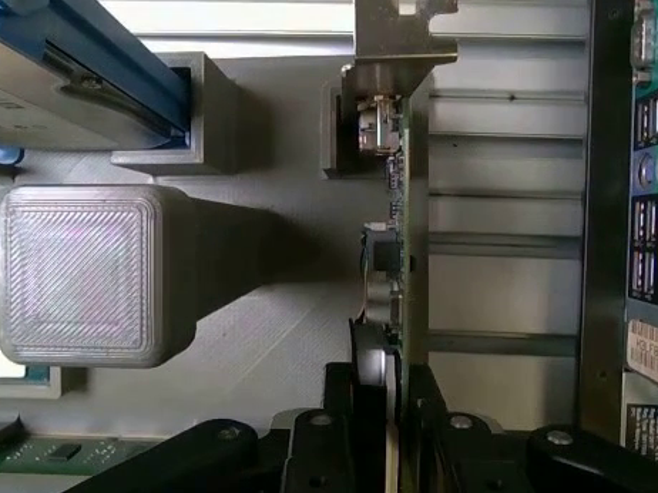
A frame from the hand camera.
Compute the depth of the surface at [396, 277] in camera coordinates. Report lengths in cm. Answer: ~15 centimetres
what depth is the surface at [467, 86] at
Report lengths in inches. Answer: ~9 inches
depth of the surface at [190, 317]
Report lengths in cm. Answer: ~10 centimetres
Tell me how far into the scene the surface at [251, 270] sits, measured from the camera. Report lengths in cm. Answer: ~20 centimetres
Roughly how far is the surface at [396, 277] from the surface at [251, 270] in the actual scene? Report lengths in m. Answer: ~0.06 metres
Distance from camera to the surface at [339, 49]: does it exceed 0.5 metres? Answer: no
